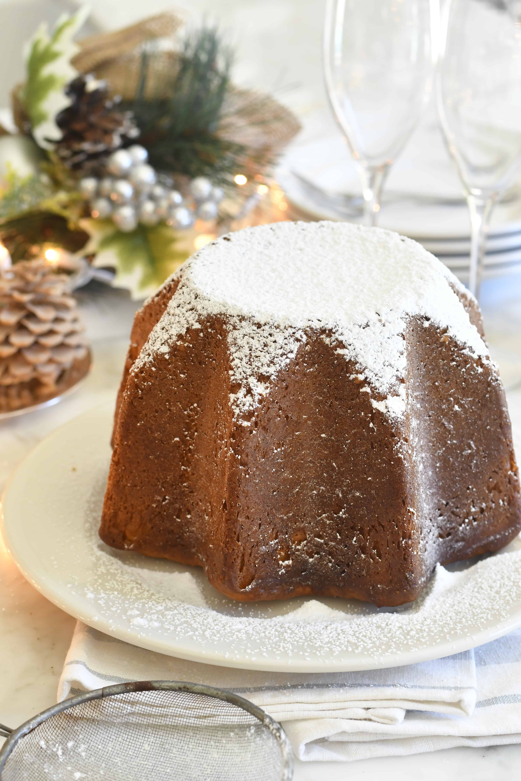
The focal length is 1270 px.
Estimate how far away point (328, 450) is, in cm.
71.3
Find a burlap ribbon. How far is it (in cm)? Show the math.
Position in the image: (161, 33)
Opposite edges: (89, 36), (291, 139)
Apparent span = sqrt((291 - 89)^2 + (139 - 36)^2) = 227 px
True span: about 19.4 cm
Depth = focal length * true span / apparent span = 1270 * 19.4 / 227 = 108.5 cm
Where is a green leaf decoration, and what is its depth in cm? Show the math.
Position in the image: (49, 76)
Opposite edges: (37, 143), (62, 15)
Apparent span = sqrt((62 - 37)^2 + (143 - 15)^2) = 130 px
True span: about 10.5 cm
Depth = focal length * true span / apparent span = 1270 * 10.5 / 130 = 102.6 cm
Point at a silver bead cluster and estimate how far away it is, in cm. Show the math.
Position in the image: (145, 194)
Opposite edges: (80, 183), (217, 206)
Apparent span = sqrt((217 - 80)^2 + (206 - 183)^2) = 139 px
True span: about 11.1 cm
Depth = focal length * true span / apparent span = 1270 * 11.1 / 139 = 101.4 cm
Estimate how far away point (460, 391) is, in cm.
73.3
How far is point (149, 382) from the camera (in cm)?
73.4
